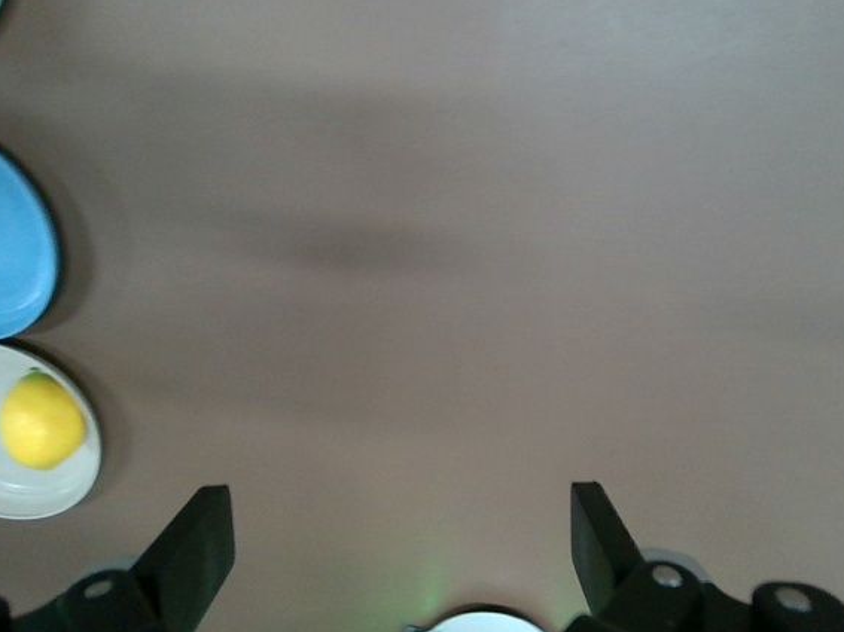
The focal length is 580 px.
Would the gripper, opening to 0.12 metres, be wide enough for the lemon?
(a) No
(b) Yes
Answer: (b)
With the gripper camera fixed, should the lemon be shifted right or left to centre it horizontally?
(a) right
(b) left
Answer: (a)
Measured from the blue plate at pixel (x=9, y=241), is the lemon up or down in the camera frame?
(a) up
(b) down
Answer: (b)
